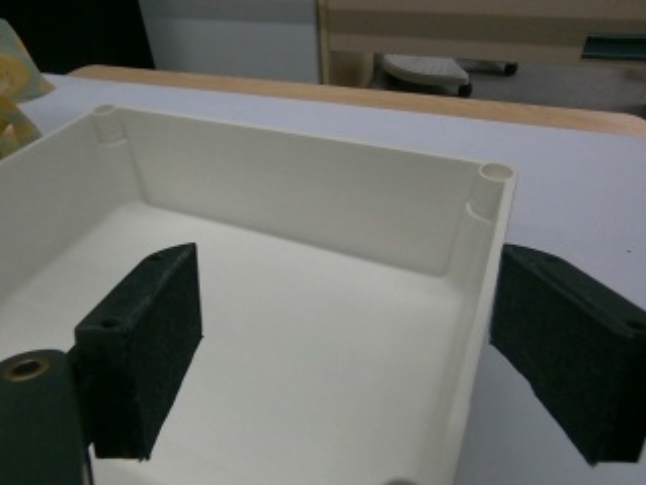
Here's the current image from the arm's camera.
spatial distance point x=463, y=328 to point x=402, y=338 (meters) = 0.03
point x=402, y=338 z distance from camera (meters) = 0.24
d(point x=261, y=318, point x=424, y=257) (meters) = 0.11
camera depth of point x=19, y=364 (meters) = 0.06
viewer distance to point x=463, y=328 (meters) = 0.23
estimated depth of point x=382, y=219 (meters) = 0.28
point x=261, y=318 distance from viewpoint (meters) = 0.26
point x=424, y=257 distance from viewpoint (meters) = 0.28
